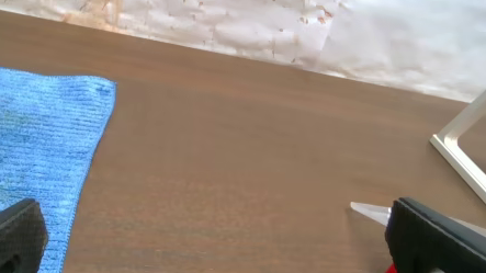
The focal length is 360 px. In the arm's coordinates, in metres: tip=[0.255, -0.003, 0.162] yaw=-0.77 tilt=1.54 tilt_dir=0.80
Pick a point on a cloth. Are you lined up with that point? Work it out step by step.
Cloth: at (7, 152)
Spot straight below the gripper: below the picture
Gap right in the picture ~ -0.156 m
Gap up in the picture ~ 0.171 m
Picture right, in the arm's axes = (cos(yaw), sin(yaw)) = (cos(-0.77), sin(-0.77)) = (0.718, -0.696)
Picture up, in the arm's axes = (-sin(yaw), cos(yaw)) = (0.696, 0.718)
Move = gap right * picture right + gap up * picture up = -0.156 * (0.718, -0.696) + 0.171 * (0.696, 0.718) = (0.007, 0.231) m
Target = tip + move = (0.255, -0.003) + (0.007, 0.231) = (0.262, 0.228) m
Length of the move = sqrt(0.007**2 + 0.231**2) = 0.231 m
Lined up (within 0.02 m)? 0.231 >= 0.02, so no
